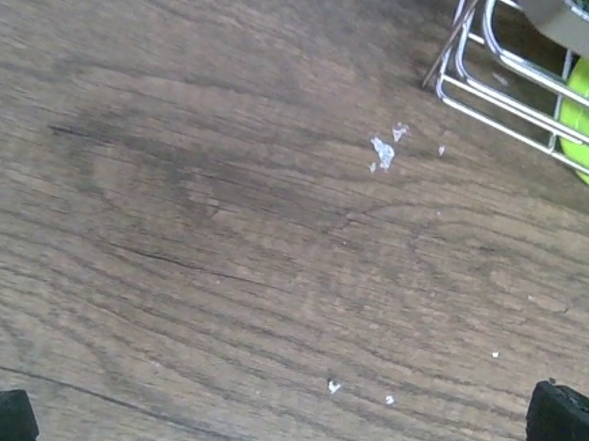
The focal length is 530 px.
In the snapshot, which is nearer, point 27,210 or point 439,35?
point 27,210

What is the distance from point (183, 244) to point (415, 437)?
13.4cm

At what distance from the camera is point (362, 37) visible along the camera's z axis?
10.78 inches

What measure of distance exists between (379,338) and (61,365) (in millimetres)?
135

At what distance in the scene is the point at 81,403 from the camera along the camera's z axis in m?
0.20

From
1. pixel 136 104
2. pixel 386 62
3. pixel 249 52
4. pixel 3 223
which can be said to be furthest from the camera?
pixel 386 62

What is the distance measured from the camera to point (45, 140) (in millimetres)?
219

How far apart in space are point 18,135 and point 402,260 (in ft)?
0.59

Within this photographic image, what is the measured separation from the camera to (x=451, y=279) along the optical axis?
0.26m

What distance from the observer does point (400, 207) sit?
0.26 meters

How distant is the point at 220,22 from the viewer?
9.97 inches

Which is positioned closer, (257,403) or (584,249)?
(257,403)

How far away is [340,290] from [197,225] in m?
0.07

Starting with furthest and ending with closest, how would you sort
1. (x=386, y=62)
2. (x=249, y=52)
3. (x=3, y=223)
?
(x=386, y=62), (x=249, y=52), (x=3, y=223)

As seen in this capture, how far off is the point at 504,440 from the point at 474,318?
0.188 ft

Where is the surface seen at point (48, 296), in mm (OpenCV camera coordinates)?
(-98, 30, 207)

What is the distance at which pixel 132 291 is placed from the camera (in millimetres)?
216

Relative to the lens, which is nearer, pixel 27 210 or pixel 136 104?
pixel 27 210

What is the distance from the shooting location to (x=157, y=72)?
0.785 ft

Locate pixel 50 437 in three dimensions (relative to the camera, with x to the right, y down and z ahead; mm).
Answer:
(-93, 83, 197)

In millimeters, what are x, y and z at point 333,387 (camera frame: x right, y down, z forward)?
(17, 73, 231)

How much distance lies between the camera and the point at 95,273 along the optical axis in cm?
21.3

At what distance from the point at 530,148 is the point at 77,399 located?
0.25m
